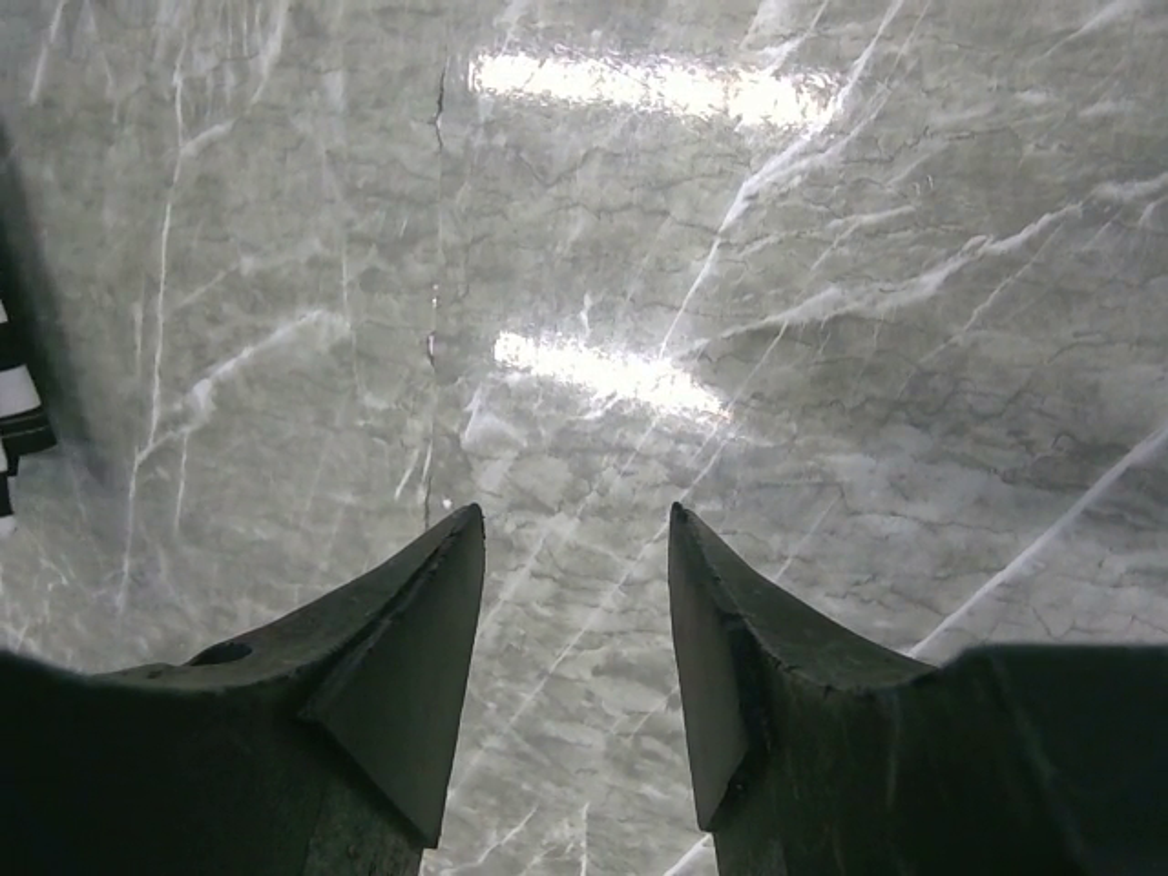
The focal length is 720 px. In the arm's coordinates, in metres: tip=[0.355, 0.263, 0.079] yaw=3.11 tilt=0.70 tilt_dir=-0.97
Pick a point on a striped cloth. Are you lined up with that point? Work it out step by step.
Striped cloth: at (26, 433)
Going straight down, the gripper lands at: (682, 434)
Error right in the image: about -0.319 m
Error up in the image: about -0.042 m
Image right, in the arm's axes = (cos(yaw), sin(yaw)) = (cos(3.11), sin(3.11)) = (-1.000, 0.032)
Image up, in the arm's axes = (-sin(yaw), cos(yaw)) = (-0.032, -1.000)
Move = error right * image right + error up * image up = -0.319 * (-1.000, 0.032) + (-0.042) * (-0.032, -1.000) = (0.320, 0.032) m
Goal = tip + move = (0.355, 0.263) + (0.320, 0.032) = (0.675, 0.295) m
Length of the move = sqrt(0.320^2 + 0.032^2) = 0.322 m
Lined up (within 0.02 m)? 0.322 >= 0.02, so no
